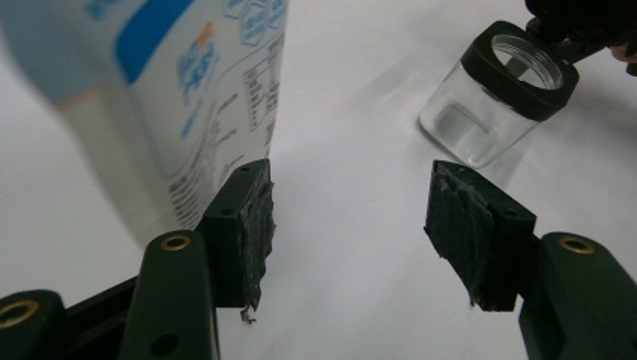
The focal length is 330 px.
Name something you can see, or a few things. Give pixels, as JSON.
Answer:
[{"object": "pouch", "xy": [187, 90]}]

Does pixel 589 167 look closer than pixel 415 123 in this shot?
No

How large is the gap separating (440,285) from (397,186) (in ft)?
0.24

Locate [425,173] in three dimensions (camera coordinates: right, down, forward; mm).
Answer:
(85, -6, 258)

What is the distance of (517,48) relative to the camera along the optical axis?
0.808 ft

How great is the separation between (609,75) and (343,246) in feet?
1.56

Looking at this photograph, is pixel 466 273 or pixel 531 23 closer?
pixel 466 273

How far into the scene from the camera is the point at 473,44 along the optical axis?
8.69 inches

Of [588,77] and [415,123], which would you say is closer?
[415,123]

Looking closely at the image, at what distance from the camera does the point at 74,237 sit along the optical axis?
6.71 inches

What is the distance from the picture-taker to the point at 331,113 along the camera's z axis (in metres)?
0.27

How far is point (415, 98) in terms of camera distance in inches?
11.98

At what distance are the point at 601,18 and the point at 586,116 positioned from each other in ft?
0.51

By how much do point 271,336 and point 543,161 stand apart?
0.29m

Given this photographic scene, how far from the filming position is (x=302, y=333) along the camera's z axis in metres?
0.17

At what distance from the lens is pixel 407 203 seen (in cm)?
23.8

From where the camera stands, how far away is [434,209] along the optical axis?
11.0 centimetres

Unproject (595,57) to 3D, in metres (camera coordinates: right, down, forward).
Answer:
(0.390, -0.173, 0.455)
